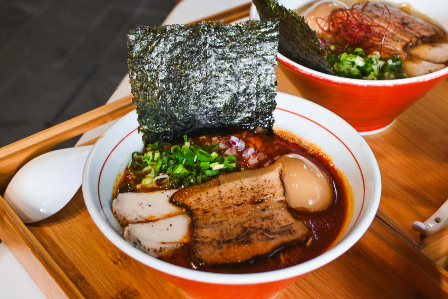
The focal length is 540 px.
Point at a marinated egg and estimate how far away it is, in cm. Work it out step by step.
Position in the image: (305, 184)
Edge pixels: (283, 155), (324, 209)
Size in the image = sqrt((324 - 283)^2 + (209 - 155)^2) = 68 px
Actual size ≈ 4.9 cm
Depth = focal length * actual size / size in the image = 540 * 4.9 / 68 = 38.9 cm
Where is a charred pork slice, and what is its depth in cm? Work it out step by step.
Position in the image: (239, 217)
Edge pixels: (191, 223), (301, 221)
Size in the image = sqrt((301 - 191)^2 + (223 - 221)^2) = 110 px
Actual size ≈ 7.7 cm
Depth = focal length * actual size / size in the image = 540 * 7.7 / 110 = 37.8 cm
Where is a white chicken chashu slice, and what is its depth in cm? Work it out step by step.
Position in the image: (144, 207)
Edge pixels: (112, 209), (182, 209)
Size in the image = 182 - 112 = 70 px
Actual size ≈ 5.1 cm
Depth = focal length * actual size / size in the image = 540 * 5.1 / 70 = 39.3 cm
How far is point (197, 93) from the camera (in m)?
0.423
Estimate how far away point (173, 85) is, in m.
0.418
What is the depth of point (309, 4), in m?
0.587
